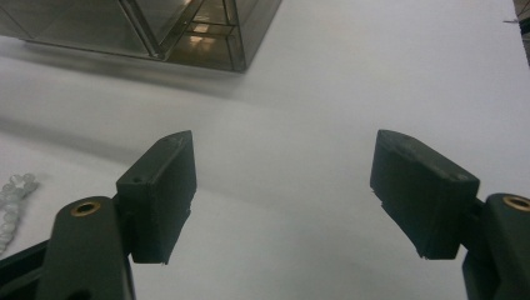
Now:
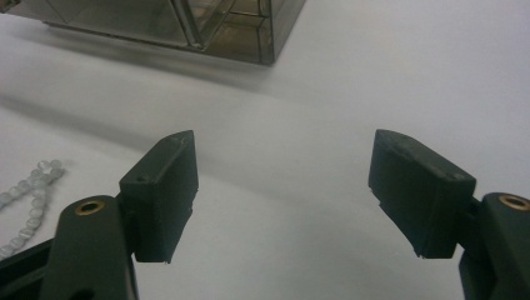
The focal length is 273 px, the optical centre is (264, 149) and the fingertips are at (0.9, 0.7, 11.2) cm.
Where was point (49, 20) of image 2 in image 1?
[19, 36]
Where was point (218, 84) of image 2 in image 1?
[192, 92]
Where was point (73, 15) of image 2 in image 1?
[38, 31]
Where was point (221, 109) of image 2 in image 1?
[196, 117]
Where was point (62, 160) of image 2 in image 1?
[35, 173]
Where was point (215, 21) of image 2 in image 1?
[177, 31]
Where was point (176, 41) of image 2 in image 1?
[139, 53]
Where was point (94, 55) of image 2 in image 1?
[70, 69]
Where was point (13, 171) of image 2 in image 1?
out of view
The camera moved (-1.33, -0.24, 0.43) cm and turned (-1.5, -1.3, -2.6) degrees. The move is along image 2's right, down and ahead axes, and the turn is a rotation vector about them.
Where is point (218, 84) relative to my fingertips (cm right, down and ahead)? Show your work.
In image 1: (192, 92)
Lens distortion: small
Corrected for the turn = (192, 92) rotated by (1.5, 1.3, 2.6) degrees = (201, 82)
Shift in x = 201 - 218 = -17 px
Pixels from centre = 201 - 264 = -63 px
Depth = (focal length × move right - pixels from centre × move ahead) / shift = (273 × (-1.33) - (-63) × 0.43) / (-17) = (-363.09 - (-27.09)) / (-17) = -336 / (-17) = 19.8 cm
Right of the camera = (x - centre x) × depth / focal length = (218 - 264) × 19.8 / 273 = -3.3 cm
Down from the camera = (y - centre y) × depth / focal length = (84 - 149) × 19.8 / 273 = -4.7 cm
From the fingertips = (right, down, depth) - fingertips = (-3.3, -4.7, 19.8) - (0.9, 0.7, 11.2) = (-4.2, -5.4, 8.6) cm
Would closing now pinch that exact spot? no
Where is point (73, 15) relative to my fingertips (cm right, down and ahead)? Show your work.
In image 1: (38, 31)
Lens distortion: small
Corrected for the turn = (38, 31) rotated by (1.5, 1.3, 2.6) degrees = (51, 15)
Shift in x = 51 - 73 = -22 px
Pixels from centre = 51 - 264 = -213 px
Depth = (focal length × move right - pixels from centre × move ahead) / shift = (273 × (-1.33) - (-213) × 0.43) / (-22) = (-363.09 - (-91.59)) / (-22) = -271.5 / (-22) = 12.3 cm
Right of the camera = (x - centre x) × depth / focal length = (73 - 264) × 12.3 / 273 = -8.6 cm
Down from the camera = (y - centre y) × depth / focal length = (15 - 149) × 12.3 / 273 = -6.0 cm
From the fingertips = (right, down, depth) - fingertips = (-8.6, -6.0, 12.3) - (0.9, 0.7, 11.2) = (-9.5, -6.7, 1.1) cm
Would closing now pinch that exact spot? no
